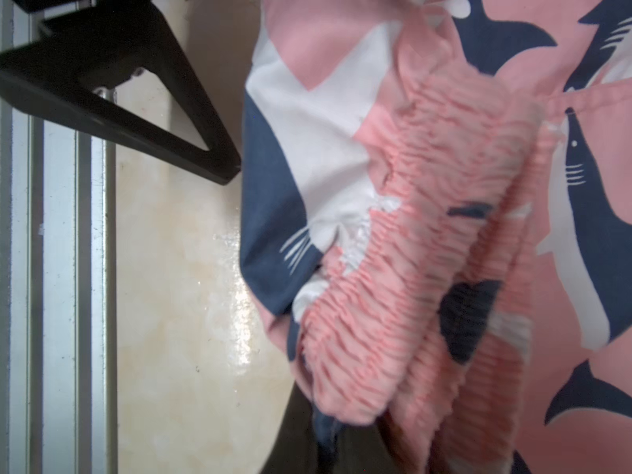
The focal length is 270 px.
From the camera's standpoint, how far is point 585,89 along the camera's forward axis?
114mm

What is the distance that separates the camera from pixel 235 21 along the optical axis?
15.7 cm

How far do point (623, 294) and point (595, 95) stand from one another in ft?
0.278

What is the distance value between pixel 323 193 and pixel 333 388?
4.7 cm

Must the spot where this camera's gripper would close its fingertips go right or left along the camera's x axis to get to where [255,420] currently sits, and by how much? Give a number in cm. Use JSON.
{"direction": "left", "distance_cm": 3.6}

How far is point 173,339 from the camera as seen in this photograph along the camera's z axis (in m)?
0.155

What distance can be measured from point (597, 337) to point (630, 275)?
0.099 ft

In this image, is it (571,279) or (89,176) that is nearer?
(571,279)

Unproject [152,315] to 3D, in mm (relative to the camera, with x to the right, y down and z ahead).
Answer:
(-95, 42, 157)

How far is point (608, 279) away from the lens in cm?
11.7

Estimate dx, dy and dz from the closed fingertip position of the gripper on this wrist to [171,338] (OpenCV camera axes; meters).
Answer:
(-0.086, 0.005, 0.060)

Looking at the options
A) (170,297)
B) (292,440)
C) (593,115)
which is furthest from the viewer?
(170,297)

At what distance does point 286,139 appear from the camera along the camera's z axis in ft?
0.242

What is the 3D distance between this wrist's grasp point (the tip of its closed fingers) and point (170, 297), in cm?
10.7

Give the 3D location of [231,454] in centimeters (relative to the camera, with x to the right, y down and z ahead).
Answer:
(-4.7, 11.3, 15.0)

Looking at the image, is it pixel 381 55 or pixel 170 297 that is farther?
pixel 170 297

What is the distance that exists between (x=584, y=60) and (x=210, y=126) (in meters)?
0.171

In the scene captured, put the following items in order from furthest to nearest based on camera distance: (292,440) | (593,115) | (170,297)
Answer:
(170,297)
(593,115)
(292,440)

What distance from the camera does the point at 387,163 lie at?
2.68 inches

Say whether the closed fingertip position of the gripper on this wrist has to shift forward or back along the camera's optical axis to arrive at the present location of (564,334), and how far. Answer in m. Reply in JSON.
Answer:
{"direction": "forward", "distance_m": 0.022}

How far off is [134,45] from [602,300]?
0.229 metres

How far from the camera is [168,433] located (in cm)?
15.4

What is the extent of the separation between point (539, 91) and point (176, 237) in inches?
7.63

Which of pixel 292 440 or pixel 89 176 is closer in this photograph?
pixel 292 440

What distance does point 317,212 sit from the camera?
0.248ft

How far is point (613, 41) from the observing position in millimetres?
114

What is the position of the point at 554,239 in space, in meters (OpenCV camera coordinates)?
(0.108, 0.001, 0.117)
